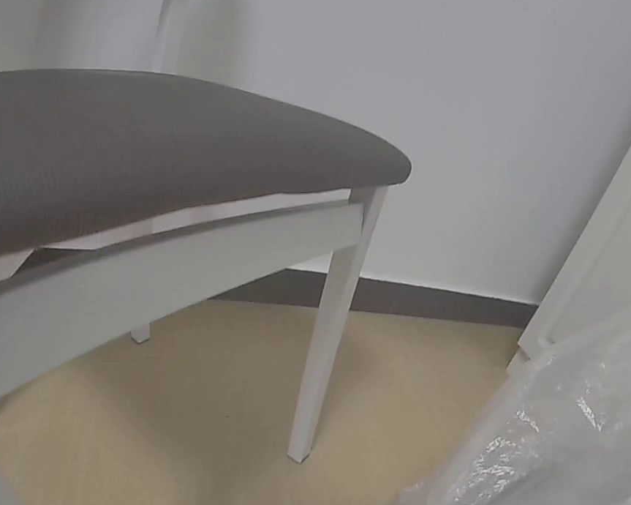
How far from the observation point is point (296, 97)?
0.70 meters

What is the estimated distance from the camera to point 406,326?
0.91m

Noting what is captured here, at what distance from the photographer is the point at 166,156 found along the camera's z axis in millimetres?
151

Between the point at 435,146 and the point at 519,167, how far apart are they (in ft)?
0.73

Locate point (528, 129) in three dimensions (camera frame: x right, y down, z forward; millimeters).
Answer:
(452, -304, 773)

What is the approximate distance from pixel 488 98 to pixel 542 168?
0.24 metres

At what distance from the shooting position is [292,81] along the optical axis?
69.1 centimetres

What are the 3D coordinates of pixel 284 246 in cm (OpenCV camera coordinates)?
(-2.1, -0.4, 27.1)

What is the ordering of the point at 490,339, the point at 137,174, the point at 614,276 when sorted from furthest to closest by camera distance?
the point at 490,339 → the point at 614,276 → the point at 137,174

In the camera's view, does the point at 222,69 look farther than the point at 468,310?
No

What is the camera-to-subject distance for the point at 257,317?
817 millimetres

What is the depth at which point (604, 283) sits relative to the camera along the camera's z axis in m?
0.59

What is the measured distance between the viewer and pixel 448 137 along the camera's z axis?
770 millimetres

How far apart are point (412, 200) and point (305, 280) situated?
29.6 cm

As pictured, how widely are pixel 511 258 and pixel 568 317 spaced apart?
11.99 inches

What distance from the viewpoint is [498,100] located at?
739 millimetres

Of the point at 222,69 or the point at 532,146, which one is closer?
the point at 222,69

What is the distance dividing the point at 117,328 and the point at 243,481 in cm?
39.5

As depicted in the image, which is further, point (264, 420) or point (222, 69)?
point (222, 69)

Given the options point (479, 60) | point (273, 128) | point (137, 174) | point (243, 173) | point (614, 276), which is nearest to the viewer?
point (137, 174)

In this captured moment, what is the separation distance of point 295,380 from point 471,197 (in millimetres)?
562

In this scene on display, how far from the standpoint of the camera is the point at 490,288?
978 millimetres

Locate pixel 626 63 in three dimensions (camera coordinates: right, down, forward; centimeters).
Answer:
(68.3, -51.8, 70.0)
